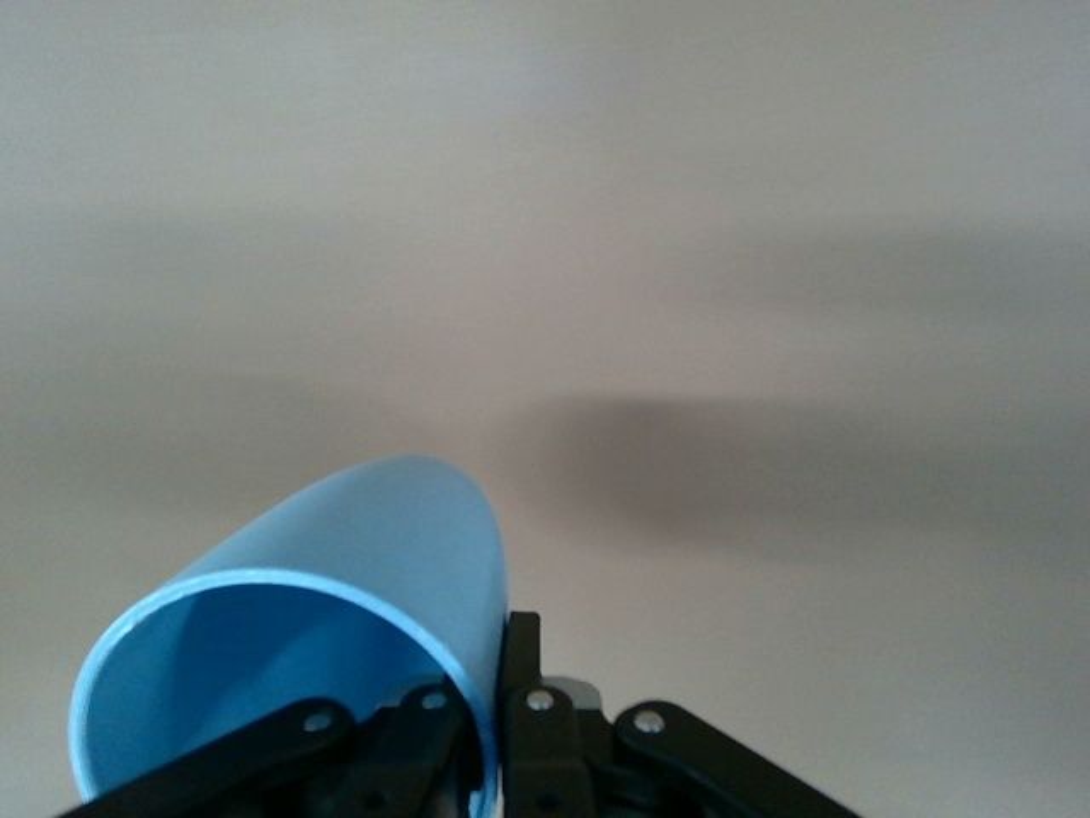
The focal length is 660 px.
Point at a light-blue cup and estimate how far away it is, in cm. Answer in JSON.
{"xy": [361, 592], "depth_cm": 10.7}
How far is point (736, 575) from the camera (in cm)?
32.2
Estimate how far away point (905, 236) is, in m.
0.256
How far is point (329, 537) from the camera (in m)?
0.122
